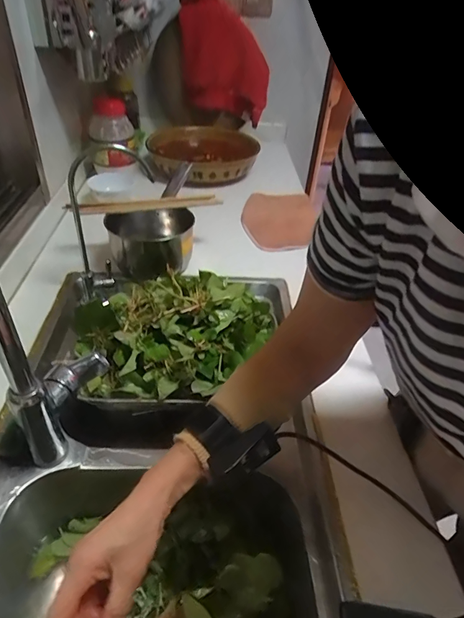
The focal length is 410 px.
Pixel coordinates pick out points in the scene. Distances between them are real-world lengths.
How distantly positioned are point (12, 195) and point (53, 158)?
164 mm

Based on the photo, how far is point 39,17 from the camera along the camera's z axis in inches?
32.44

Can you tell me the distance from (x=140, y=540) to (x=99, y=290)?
1.547 ft

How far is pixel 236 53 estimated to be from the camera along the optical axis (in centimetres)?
121.9

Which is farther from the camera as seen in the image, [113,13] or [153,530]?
[113,13]

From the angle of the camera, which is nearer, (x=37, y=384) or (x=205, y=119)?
(x=37, y=384)

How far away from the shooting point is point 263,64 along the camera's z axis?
1254 mm

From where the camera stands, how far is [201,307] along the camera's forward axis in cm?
63.3

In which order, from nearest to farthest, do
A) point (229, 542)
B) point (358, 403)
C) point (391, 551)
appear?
point (391, 551)
point (229, 542)
point (358, 403)

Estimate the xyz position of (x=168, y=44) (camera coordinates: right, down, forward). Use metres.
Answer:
(-0.202, -0.837, 1.351)

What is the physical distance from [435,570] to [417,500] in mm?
156

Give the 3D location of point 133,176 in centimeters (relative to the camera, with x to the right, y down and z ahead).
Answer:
(-25.6, -34.2, 108.1)

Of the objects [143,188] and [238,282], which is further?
[143,188]

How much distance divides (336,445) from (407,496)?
0.375ft

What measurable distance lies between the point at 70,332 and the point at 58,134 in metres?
0.536

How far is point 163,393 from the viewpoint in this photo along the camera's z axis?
1.847 ft

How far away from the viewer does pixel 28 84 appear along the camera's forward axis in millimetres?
778

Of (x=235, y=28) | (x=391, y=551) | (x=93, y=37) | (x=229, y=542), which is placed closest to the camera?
(x=391, y=551)

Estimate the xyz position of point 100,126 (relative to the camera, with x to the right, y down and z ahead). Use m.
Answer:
(-0.319, -0.440, 1.018)

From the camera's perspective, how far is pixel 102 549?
0.343 metres

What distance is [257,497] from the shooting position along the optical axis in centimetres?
54.4

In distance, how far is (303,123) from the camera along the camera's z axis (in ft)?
4.943

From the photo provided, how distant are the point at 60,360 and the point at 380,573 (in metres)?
0.510
